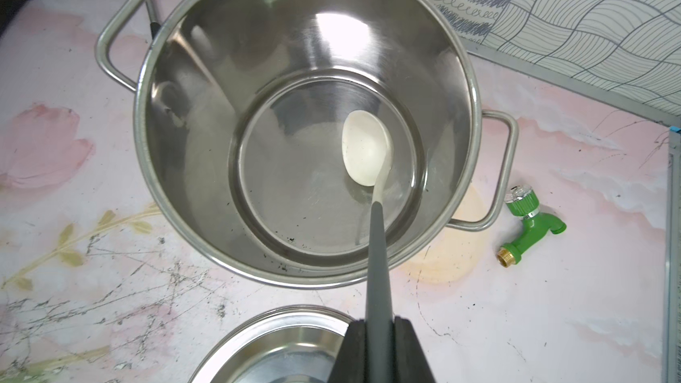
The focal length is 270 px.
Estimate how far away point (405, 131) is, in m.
0.389
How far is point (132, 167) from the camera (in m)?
0.347
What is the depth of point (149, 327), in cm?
31.2
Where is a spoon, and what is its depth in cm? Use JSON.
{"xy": [368, 145], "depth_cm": 29.2}
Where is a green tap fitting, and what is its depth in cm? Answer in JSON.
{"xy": [540, 222], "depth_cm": 36.4}
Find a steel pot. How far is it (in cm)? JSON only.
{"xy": [306, 38], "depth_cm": 32.2}
